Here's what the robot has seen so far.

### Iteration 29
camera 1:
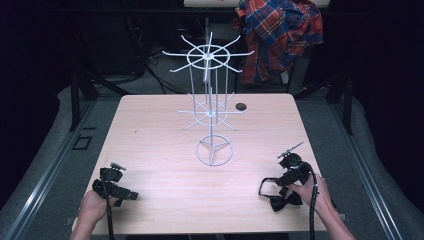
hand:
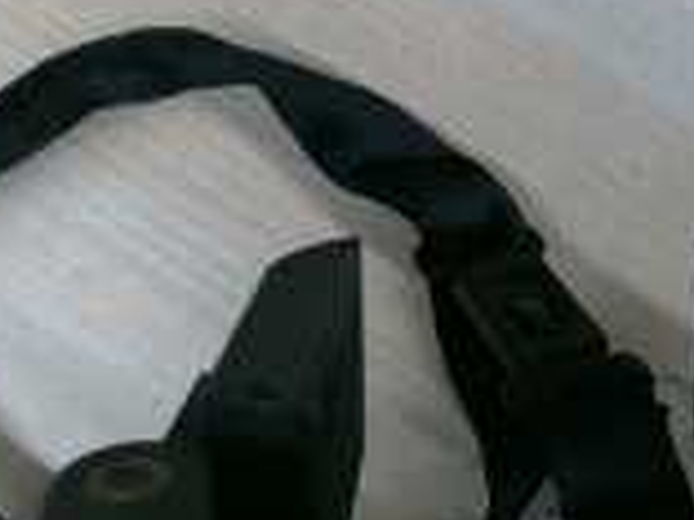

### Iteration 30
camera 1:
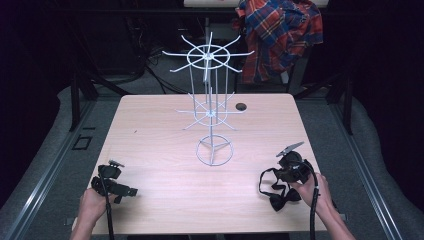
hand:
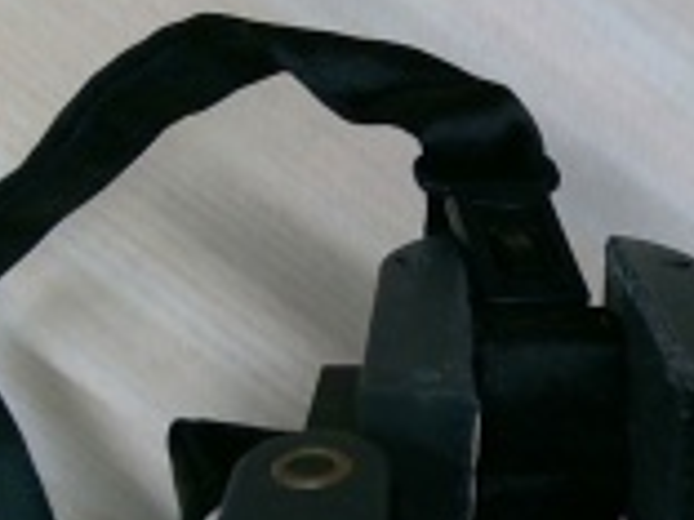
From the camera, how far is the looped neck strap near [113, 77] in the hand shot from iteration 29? The distance between the lens and the looped neck strap near [113, 77] in the hand shot from iteration 29 is 124 millimetres.
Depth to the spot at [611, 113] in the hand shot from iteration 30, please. The spot at [611, 113] in the hand shot from iteration 30 lies at roughly 158 millimetres from the camera.
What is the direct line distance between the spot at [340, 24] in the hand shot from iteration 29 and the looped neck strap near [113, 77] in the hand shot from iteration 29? A string stretched from the spot at [340, 24] in the hand shot from iteration 29 to the looped neck strap near [113, 77] in the hand shot from iteration 29 would measure 29 millimetres.
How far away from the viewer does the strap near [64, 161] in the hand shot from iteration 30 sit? As far as I can tell, the strap near [64, 161] in the hand shot from iteration 30 is 154 millimetres from the camera.
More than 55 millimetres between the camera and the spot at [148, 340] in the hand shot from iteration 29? yes
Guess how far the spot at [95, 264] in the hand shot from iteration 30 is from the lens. The range from the camera to the spot at [95, 264] in the hand shot from iteration 30 is 157 millimetres.
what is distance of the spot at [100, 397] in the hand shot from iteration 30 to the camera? From where the picture was taken, the spot at [100, 397] in the hand shot from iteration 30 is about 154 millimetres away.
